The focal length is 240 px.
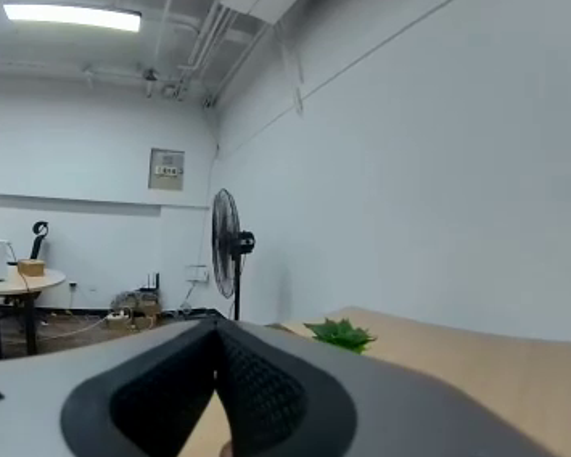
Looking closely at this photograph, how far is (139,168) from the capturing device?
2.481 meters

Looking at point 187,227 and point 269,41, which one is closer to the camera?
point 269,41

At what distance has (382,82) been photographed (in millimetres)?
1199

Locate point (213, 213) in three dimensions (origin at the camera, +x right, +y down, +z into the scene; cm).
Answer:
(-54.4, -11.2, 178.7)

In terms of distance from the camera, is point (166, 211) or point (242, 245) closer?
point (242, 245)

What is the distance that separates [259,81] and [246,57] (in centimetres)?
40.6

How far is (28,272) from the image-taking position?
40.53 inches

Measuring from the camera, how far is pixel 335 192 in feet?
4.981

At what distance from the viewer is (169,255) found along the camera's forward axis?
2.741 m

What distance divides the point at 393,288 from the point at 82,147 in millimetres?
3190

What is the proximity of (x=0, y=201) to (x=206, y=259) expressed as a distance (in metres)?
2.648

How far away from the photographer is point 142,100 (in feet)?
8.038

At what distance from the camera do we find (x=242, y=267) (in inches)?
96.70

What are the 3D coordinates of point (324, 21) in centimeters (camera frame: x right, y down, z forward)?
(37.4, -147.6, 146.3)

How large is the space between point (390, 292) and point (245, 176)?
172.2 centimetres

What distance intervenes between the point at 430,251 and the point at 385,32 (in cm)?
115.6

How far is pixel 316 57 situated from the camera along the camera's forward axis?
1569mm

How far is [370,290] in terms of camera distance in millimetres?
1318

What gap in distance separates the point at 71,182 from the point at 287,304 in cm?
261.8

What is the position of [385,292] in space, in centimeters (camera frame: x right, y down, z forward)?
(51.1, 32.1, 125.4)

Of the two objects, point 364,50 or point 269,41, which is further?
point 269,41
